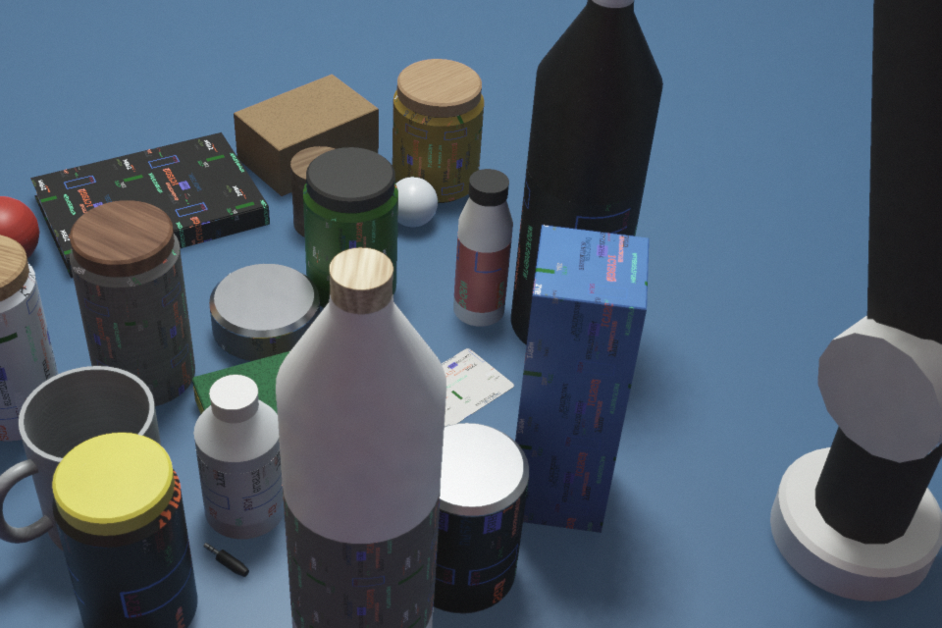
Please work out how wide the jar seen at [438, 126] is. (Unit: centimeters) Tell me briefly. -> The jar seen at [438, 126]: about 7.7 cm.
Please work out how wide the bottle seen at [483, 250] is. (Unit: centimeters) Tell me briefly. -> The bottle seen at [483, 250]: about 4.1 cm.
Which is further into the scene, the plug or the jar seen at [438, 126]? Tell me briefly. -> The jar, it's more distant.
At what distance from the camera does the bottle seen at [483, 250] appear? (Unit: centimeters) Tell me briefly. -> Close to 97.8 cm.
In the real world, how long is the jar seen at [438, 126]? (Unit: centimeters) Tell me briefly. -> It's 11.3 cm long.
